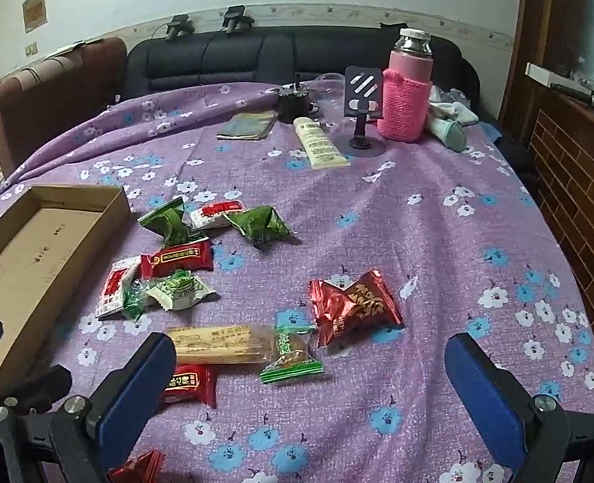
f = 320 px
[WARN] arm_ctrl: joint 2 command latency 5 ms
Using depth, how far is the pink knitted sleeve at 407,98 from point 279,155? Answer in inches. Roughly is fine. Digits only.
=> 8
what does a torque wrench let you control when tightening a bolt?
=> The torque applied
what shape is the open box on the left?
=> It's rectangular and shallow.
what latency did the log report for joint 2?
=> It reported 5 ms.
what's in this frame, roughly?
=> Wrapped snacks lie on a purple floral cloth beside an open cardboard box, with a bottle, a tube and other items further back and gripper fingers at the bottom.
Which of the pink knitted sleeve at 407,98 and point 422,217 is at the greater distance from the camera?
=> pink knitted sleeve at 407,98
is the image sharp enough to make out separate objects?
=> Yes, reasonably sharp
